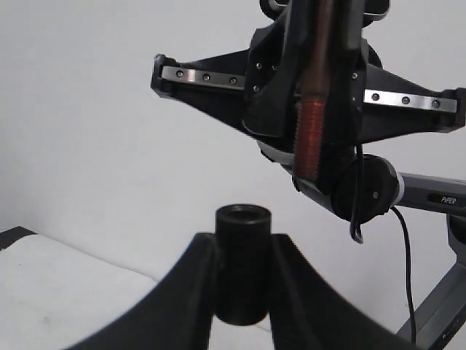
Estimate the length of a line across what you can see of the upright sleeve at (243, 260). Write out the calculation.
Real span ~ 3.5 cm
Opposite edges: (243, 204), (243, 325)
Span in pixels = 325 - 204 = 121 px
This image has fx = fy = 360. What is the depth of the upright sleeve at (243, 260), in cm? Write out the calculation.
Depth = focal length * real span / span in pixels = 360 * 3.5 / 121 = 10.4 cm
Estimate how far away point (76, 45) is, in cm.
69.4
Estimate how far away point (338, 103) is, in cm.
15.9
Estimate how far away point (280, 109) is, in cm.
16.4
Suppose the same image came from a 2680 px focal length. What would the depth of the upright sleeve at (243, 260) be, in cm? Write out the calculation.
Depth = focal length * real span / span in pixels = 2680 * 3.5 / 121 = 77.5 cm
